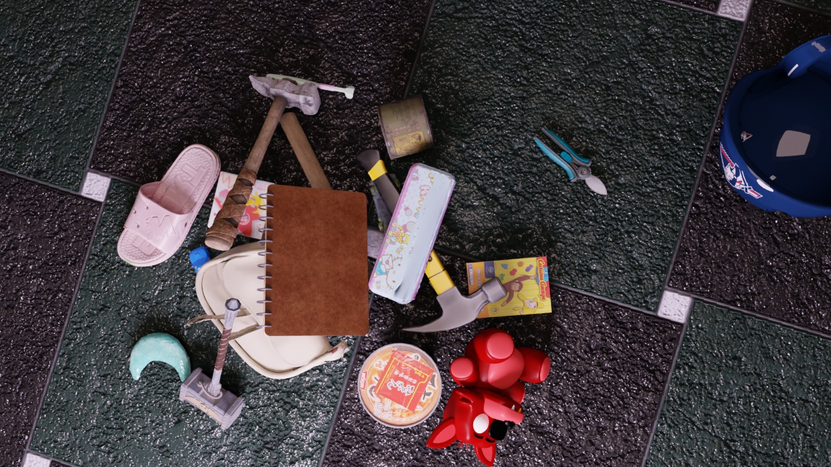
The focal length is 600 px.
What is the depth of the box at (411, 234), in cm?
91.5
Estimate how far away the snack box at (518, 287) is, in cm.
96.1
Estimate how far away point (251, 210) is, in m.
0.938
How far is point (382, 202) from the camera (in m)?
0.967
